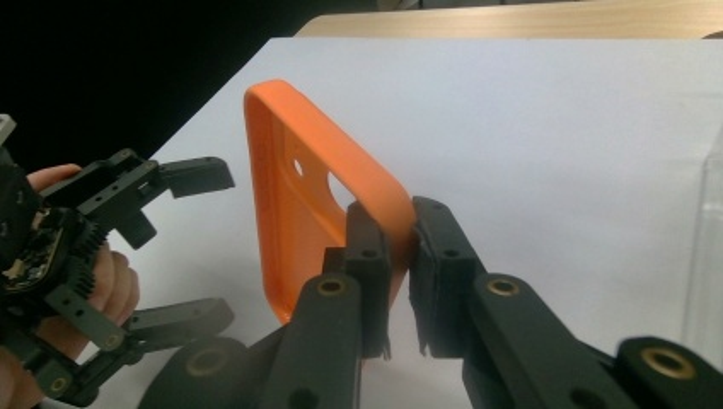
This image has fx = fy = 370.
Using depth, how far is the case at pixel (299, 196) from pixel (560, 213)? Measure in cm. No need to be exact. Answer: 17 cm
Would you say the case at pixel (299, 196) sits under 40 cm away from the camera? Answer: yes
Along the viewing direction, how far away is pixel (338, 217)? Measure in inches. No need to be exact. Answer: 6 in
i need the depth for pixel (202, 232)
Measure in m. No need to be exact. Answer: 0.36 m
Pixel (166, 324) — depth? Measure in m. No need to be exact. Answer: 0.16 m
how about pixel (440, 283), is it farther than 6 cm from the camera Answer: yes
